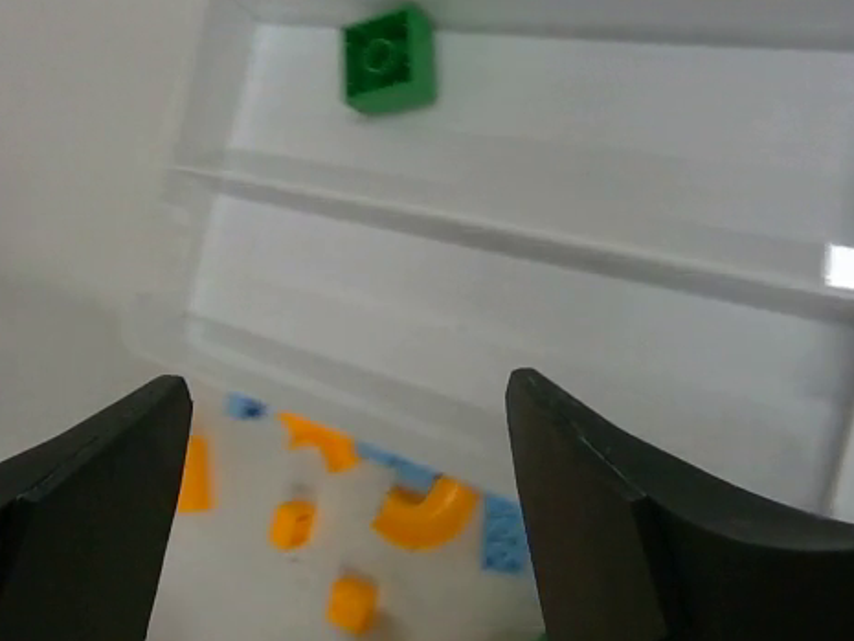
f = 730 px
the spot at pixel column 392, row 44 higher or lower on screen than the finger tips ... higher
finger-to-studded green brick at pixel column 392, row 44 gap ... 18.2 cm
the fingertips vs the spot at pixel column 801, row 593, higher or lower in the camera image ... higher
